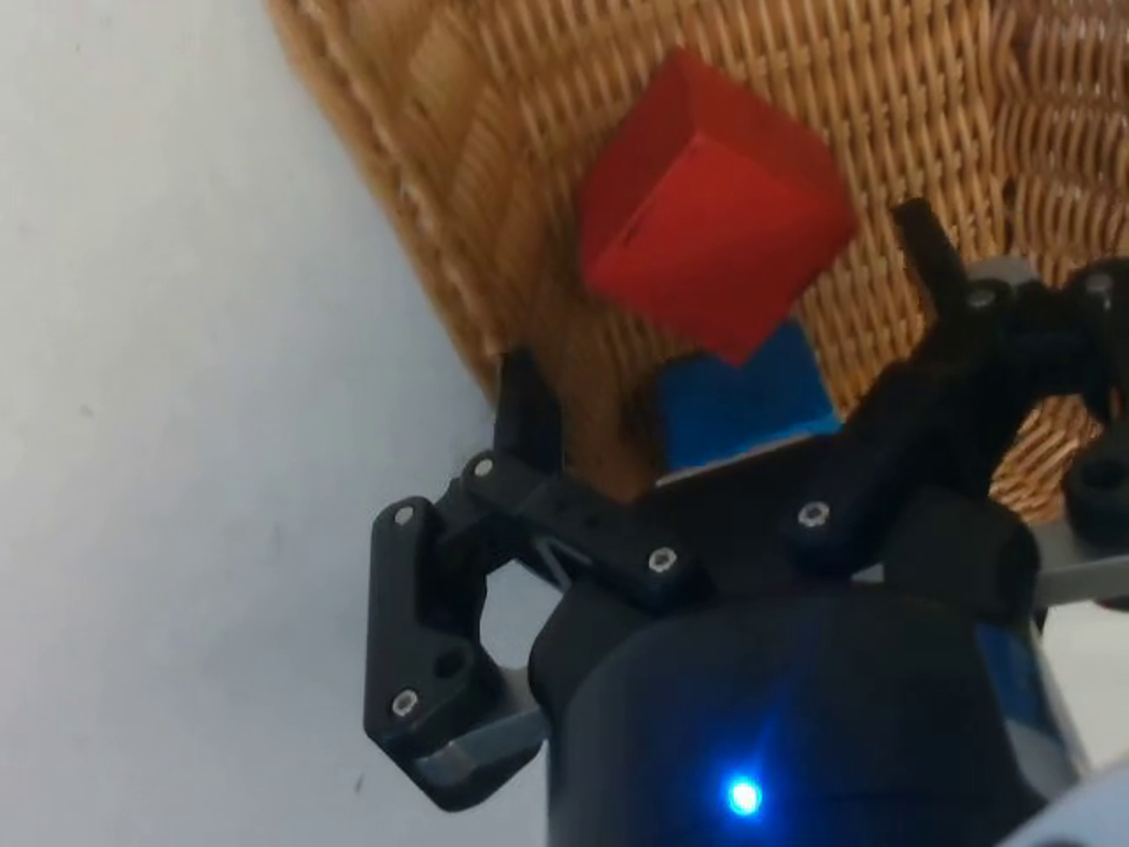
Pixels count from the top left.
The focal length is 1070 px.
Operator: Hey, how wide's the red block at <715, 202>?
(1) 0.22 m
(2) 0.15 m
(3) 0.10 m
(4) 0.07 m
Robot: (4)
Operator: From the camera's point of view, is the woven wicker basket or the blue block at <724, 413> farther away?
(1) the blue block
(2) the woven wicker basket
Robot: (1)
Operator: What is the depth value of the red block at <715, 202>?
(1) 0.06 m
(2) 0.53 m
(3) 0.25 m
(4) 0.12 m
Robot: (3)
